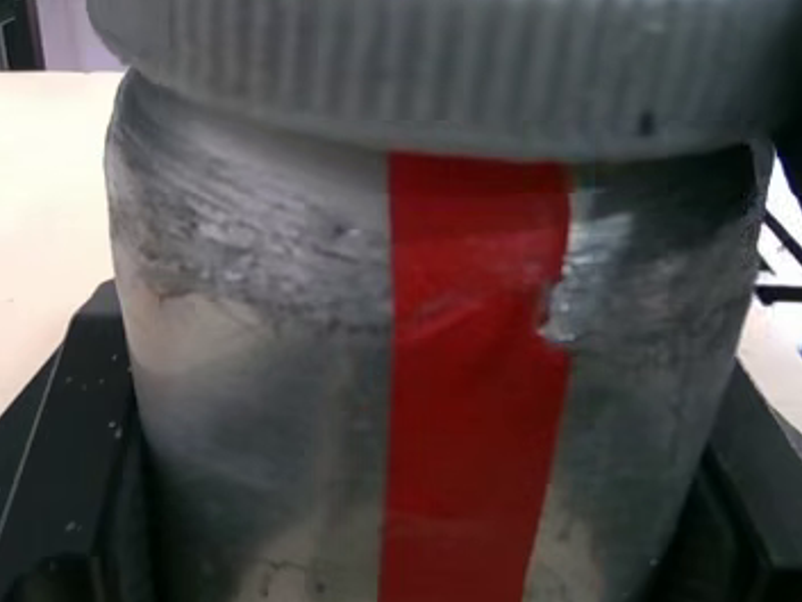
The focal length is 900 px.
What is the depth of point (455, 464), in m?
0.055
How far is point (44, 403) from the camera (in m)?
0.067
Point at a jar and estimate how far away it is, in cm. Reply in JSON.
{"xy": [441, 435], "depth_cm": 5.5}
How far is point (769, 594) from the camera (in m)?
0.057
